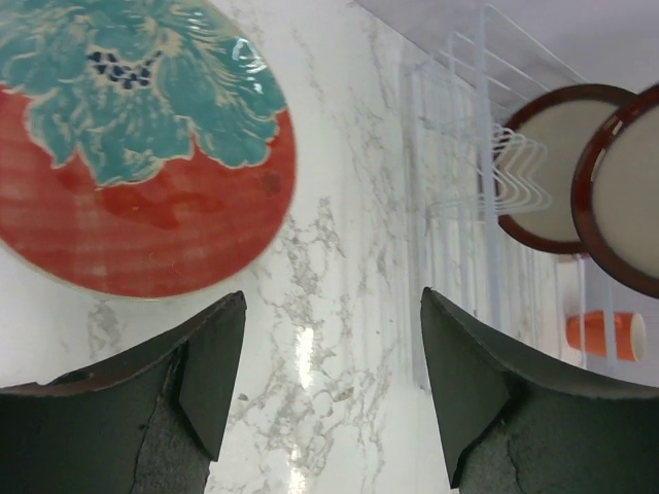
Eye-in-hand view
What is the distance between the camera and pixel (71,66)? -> About 0.242 metres.
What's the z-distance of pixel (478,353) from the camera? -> About 0.087 metres.
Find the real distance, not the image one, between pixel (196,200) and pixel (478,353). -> About 0.244 metres.
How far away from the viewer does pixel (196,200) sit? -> About 0.286 metres.
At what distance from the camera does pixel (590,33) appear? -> About 0.454 metres.
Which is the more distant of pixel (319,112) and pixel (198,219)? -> Pixel (319,112).
